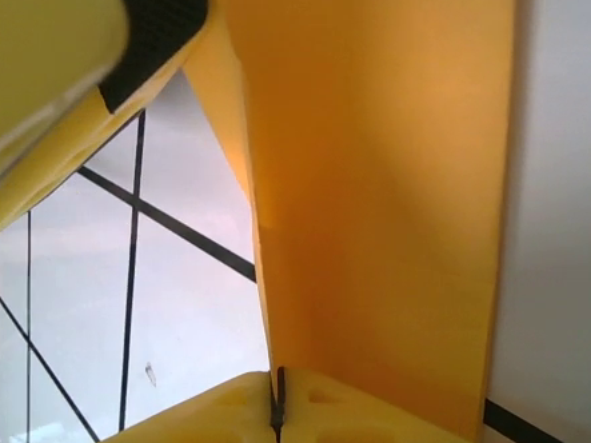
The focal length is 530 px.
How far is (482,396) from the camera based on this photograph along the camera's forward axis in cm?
8.0

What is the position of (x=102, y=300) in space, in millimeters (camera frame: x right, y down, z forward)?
(-68, 28, 182)

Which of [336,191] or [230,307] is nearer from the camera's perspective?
[336,191]

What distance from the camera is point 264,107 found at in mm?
100

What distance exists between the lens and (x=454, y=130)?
77 millimetres

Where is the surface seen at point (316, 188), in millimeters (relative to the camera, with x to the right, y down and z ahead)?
(4, -6, 96)

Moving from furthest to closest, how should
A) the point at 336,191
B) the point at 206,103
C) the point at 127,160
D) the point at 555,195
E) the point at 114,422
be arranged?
1. the point at 114,422
2. the point at 127,160
3. the point at 206,103
4. the point at 336,191
5. the point at 555,195

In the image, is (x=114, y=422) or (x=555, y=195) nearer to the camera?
(x=555, y=195)

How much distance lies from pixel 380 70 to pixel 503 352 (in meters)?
0.046

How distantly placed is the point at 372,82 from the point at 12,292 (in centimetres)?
24.9

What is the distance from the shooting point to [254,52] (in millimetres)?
100

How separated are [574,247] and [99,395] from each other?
0.572ft

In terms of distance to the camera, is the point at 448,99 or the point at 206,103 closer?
the point at 448,99

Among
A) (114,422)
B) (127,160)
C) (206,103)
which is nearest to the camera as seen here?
(206,103)

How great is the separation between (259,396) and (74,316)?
0.150 meters

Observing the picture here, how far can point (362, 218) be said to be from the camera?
3.52 inches

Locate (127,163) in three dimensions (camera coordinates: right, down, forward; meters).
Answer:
(-0.052, -0.018, 0.159)

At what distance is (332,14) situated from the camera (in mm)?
89

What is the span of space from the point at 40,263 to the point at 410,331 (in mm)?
193

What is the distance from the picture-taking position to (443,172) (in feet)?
0.258

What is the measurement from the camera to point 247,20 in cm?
10.1

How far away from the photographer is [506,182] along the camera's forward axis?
0.247ft

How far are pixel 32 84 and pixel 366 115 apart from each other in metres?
0.059
